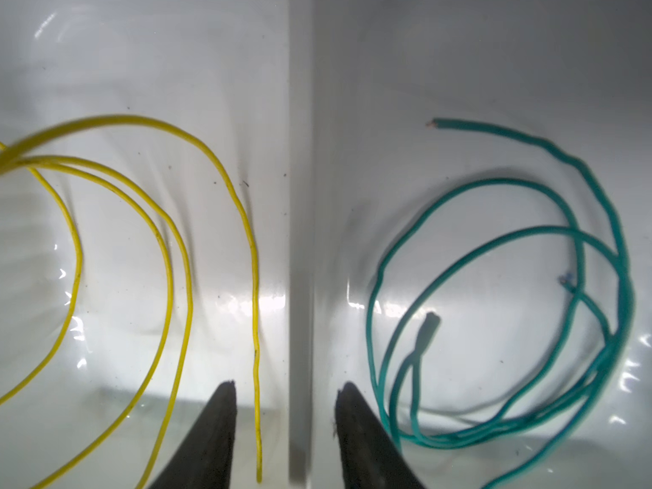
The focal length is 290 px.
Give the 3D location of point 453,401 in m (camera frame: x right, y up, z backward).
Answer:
(0.065, -0.077, -0.163)

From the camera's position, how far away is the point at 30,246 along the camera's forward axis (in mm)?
137

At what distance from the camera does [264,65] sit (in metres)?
0.12

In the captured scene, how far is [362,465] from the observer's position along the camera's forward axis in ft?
0.23

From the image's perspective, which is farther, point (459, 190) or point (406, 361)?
point (406, 361)

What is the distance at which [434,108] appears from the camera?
12.9cm

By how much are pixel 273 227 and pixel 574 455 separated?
18.4 cm

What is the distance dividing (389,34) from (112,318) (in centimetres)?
20.1

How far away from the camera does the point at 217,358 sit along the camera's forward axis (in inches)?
6.41

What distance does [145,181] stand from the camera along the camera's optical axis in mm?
137

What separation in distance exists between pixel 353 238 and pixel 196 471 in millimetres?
106

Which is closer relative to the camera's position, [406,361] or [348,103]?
[348,103]

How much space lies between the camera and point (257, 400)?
168mm

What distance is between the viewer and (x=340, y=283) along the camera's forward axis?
0.15 m

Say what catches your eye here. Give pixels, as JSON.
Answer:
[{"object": "green cable", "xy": [579, 252]}, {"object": "coiled yellow cable", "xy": [168, 252]}]

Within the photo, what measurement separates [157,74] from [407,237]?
140mm

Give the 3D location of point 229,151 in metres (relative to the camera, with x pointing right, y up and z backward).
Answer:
(-0.048, 0.043, -0.133)

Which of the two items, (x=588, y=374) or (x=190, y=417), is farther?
(x=190, y=417)
